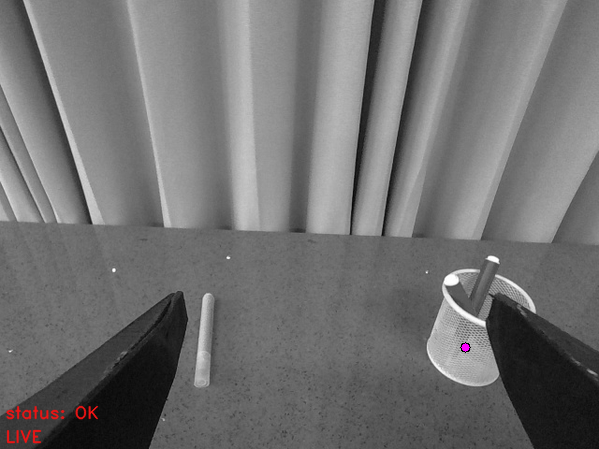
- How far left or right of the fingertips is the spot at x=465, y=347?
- right by 16.3 centimeters
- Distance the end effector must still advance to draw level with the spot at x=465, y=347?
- 19.3 centimeters
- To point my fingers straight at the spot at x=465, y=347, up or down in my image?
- down
